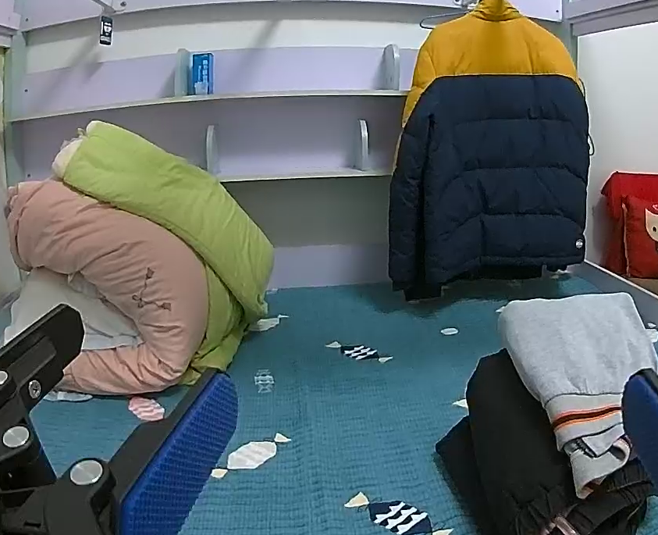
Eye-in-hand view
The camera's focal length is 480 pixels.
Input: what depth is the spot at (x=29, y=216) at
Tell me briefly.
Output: It's about 0.93 m away.
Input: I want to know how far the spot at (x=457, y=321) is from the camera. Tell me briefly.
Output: 1.28 m from the camera.
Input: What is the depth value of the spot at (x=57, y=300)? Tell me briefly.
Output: About 0.96 m from the camera.
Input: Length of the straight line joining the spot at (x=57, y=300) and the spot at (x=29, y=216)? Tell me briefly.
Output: That's roughly 0.19 m.
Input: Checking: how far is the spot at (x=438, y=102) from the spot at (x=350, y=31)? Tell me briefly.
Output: About 0.47 m, straight-line.
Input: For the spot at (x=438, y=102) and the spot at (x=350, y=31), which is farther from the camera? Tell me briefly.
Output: It would be the spot at (x=350, y=31).
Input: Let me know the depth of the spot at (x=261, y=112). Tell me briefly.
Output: It's 1.38 m away.
